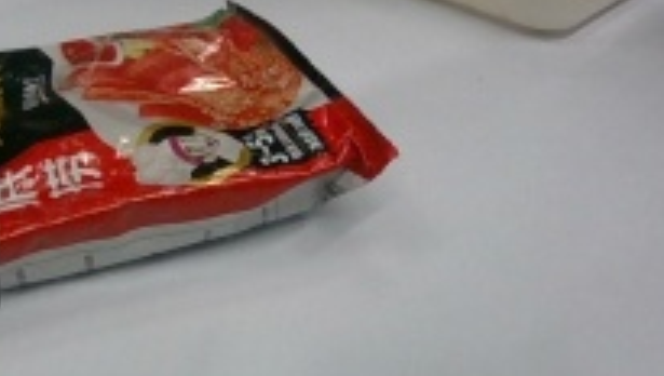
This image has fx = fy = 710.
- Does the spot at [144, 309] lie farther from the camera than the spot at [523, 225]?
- no
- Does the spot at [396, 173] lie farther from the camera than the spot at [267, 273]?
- yes
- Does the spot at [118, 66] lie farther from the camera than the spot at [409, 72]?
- no
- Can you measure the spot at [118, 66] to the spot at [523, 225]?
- roughly 17.2 centimeters
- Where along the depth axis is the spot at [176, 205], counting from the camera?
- roughly 22.5 centimeters
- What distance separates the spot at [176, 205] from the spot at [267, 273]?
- roughly 4.1 centimeters
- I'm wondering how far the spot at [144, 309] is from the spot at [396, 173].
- roughly 12.0 centimeters
